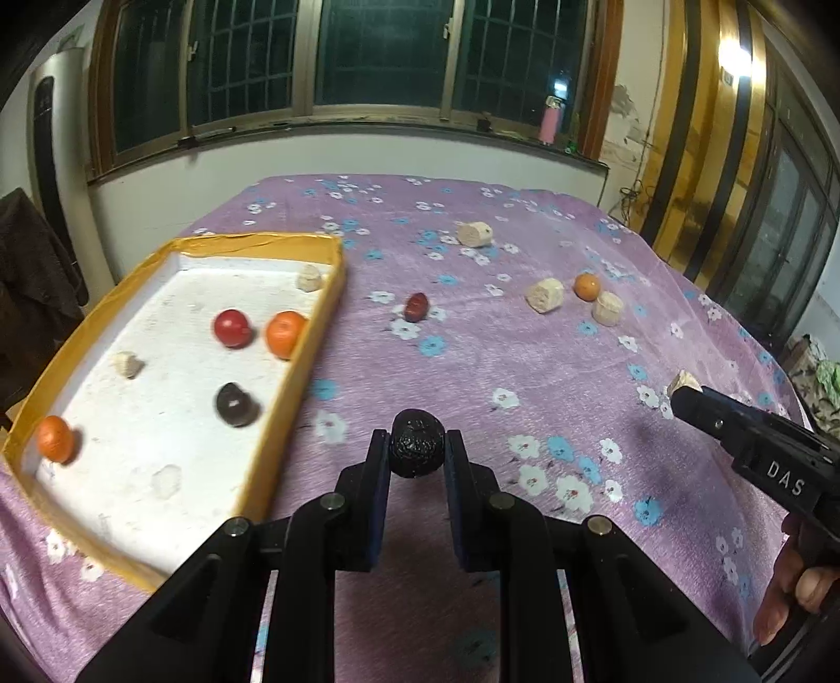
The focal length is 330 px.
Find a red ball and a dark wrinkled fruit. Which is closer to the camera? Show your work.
Red ball: pixel (231, 328), depth ≈ 20.8 cm
Dark wrinkled fruit: pixel (415, 454), depth ≈ 10.9 cm
Comparison: 10.9 < 20.8
Closer: dark wrinkled fruit
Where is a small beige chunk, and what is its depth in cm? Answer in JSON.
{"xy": [544, 297], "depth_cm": 28.2}
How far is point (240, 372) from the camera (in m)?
0.205
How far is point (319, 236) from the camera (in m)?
0.289
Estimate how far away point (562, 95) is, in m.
0.997
